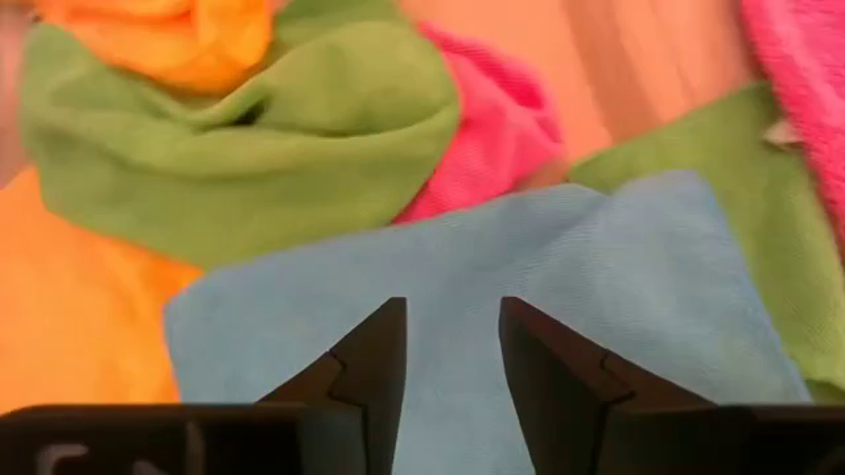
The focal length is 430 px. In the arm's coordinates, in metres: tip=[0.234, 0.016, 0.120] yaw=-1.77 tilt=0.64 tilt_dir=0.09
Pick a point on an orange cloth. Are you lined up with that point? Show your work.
Orange cloth: pixel (189, 41)
Spot straight below the gripper: (486, 331)
Error right in the image ~ -0.191 m
Error up in the image ~ 0.193 m
Image right, in the arm's axes = (cos(yaw), sin(yaw)) = (cos(-1.77), sin(-1.77)) = (-0.198, -0.980)
Image up, in the arm's axes = (-sin(yaw), cos(yaw)) = (0.980, -0.198)
Move = error right * image right + error up * image up = -0.191 * (-0.198, -0.980) + 0.193 * (0.980, -0.198) = (0.227, 0.149) m
Goal = tip + move = (0.234, 0.016) + (0.227, 0.149) = (0.461, 0.165) m
Length of the move = sqrt(0.227**2 + 0.149**2) = 0.272 m
Lined up (within 0.02 m)? 0.272 >= 0.02, so no
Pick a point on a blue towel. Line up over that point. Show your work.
Blue towel: pixel (623, 261)
Spot straight below the gripper: (486, 331)
Error right in the image ~ 0.063 m
Error up in the image ~ 0.028 m
Image right, in the arm's axes = (cos(yaw), sin(yaw)) = (cos(-1.77), sin(-1.77)) = (-0.198, -0.980)
Image up, in the arm's axes = (-sin(yaw), cos(yaw)) = (0.980, -0.198)
Move = error right * image right + error up * image up = 0.063 * (-0.198, -0.980) + 0.028 * (0.980, -0.198) = (0.015, -0.067) m
Goal = tip + move = (0.234, 0.016) + (0.015, -0.067) = (0.249, -0.051) m
Length of the move = sqrt(0.015**2 + (-0.067)**2) = 0.069 m
Lined up already (within 0.02 m)? 0.069 >= 0.02, so no
